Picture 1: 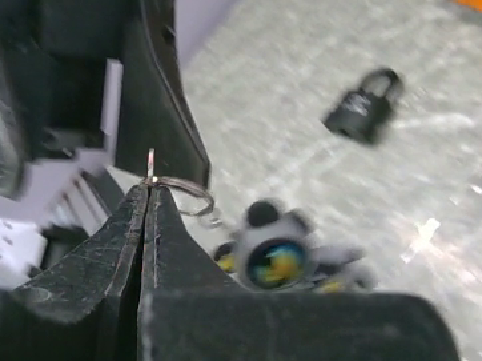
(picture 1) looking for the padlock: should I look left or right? Right
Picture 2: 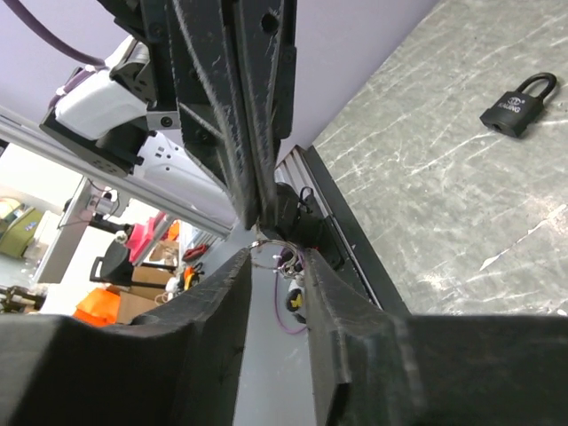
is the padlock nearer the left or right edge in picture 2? Right
